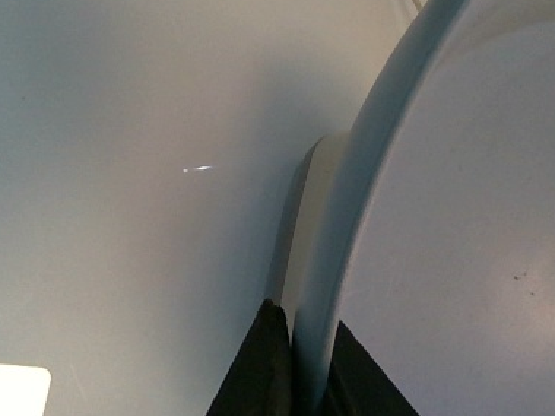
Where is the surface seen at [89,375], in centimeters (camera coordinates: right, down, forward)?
(-12.5, 11.2, 38.3)

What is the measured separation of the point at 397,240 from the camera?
11.9 cm

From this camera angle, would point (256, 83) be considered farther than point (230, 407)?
Yes

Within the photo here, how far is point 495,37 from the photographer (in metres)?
0.124

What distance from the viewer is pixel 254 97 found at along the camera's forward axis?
49.5 centimetres

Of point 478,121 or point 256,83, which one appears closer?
point 478,121

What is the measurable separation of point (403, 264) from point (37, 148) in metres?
0.311

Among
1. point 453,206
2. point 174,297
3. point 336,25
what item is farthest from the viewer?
point 336,25

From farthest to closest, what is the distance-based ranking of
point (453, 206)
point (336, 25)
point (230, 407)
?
point (336, 25)
point (453, 206)
point (230, 407)

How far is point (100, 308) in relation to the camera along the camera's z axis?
39.1 cm

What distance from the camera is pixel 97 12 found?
1.323 feet

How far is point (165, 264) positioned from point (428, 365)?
0.317 meters

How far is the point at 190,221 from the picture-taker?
444 mm

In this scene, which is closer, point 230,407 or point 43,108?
point 230,407

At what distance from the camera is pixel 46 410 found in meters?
0.362

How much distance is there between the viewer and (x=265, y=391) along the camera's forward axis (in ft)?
0.250

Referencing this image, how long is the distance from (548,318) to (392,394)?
97mm

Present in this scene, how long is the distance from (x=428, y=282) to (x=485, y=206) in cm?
2.2

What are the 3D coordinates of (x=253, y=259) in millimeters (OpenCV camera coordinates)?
(-20, 42, 482)

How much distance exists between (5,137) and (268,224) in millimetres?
222

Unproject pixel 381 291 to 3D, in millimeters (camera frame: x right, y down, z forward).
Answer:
(21, 17, 120)

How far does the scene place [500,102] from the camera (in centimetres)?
13.0

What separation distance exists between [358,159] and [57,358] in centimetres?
34.0
